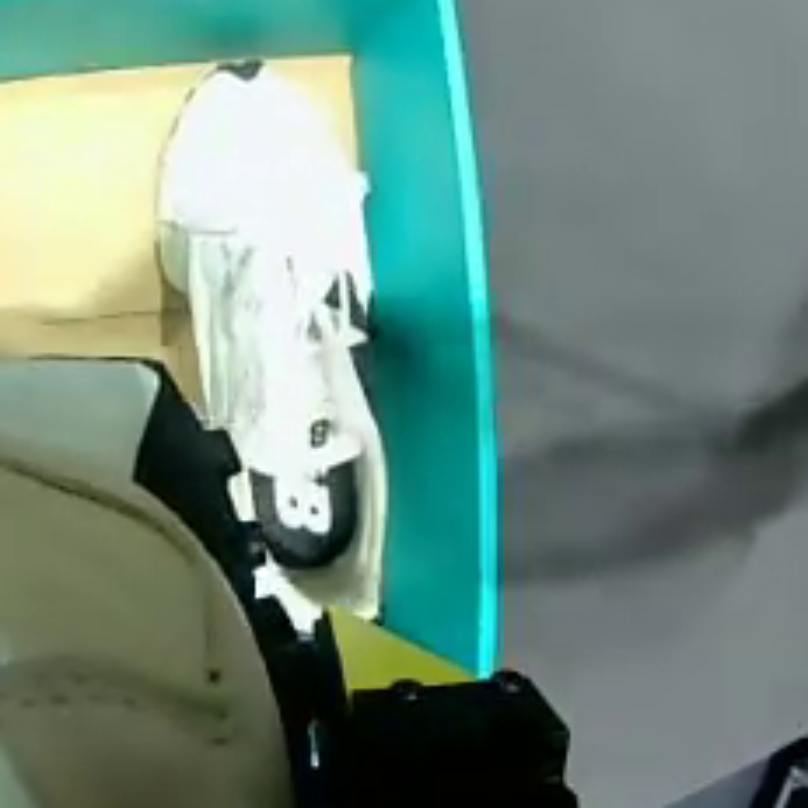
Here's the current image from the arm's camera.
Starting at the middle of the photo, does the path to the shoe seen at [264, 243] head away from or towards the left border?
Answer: towards
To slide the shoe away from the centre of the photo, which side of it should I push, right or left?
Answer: right
